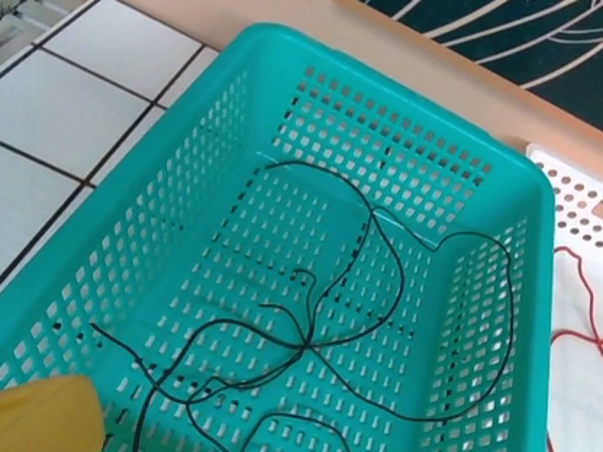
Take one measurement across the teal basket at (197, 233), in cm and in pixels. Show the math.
True span ~ 29.8 cm
Edges: (12, 281), (549, 287)
Span in pixels = sqrt((549 - 12)**2 + (287 - 281)**2) = 537 px
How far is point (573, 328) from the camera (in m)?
0.51
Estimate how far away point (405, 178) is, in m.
0.47
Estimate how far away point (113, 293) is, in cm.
31.6
